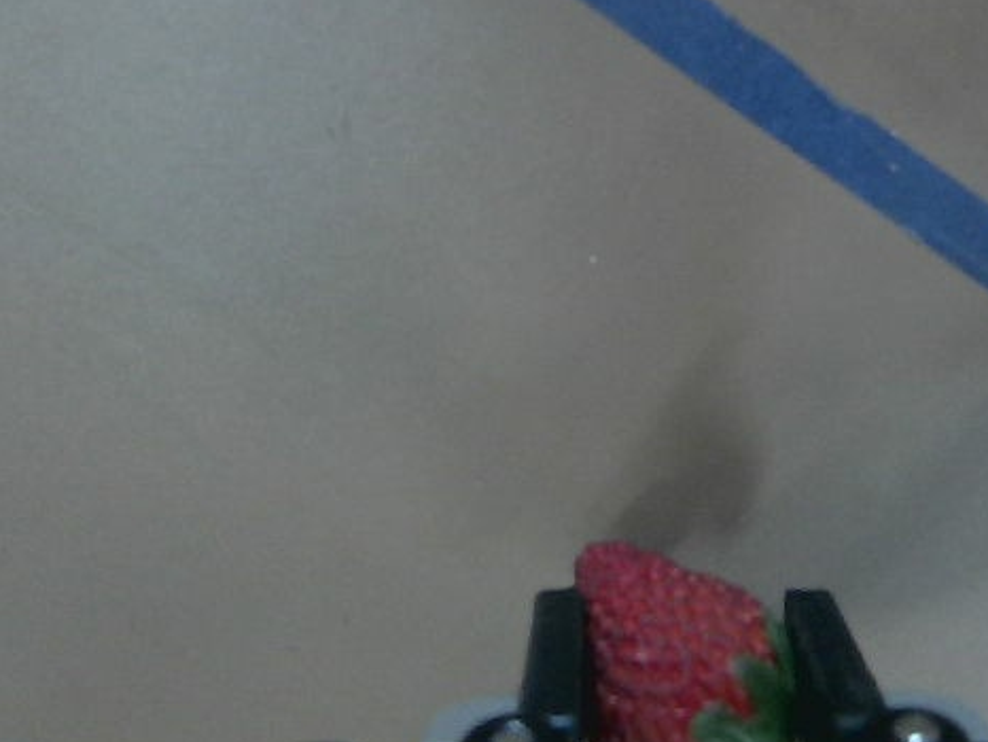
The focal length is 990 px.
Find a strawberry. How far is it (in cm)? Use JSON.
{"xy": [687, 719], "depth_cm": 13.6}
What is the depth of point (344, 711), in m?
0.181
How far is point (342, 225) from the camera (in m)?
0.146
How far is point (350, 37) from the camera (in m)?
0.135
